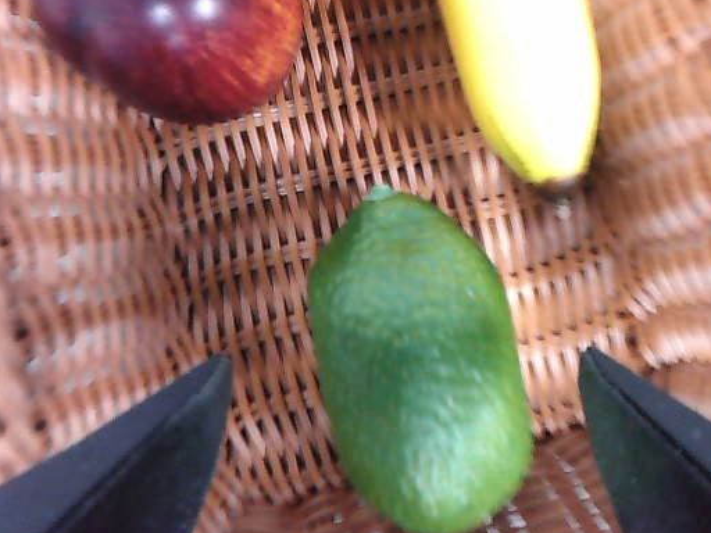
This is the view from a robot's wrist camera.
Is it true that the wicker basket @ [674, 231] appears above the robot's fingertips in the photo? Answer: yes
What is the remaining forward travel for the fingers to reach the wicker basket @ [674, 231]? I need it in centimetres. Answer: ~5.5 cm
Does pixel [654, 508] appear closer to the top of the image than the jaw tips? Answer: no
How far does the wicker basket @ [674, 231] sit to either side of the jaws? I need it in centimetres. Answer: 7.2 cm right
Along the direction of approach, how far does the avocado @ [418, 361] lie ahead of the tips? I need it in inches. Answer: ~0.6 in
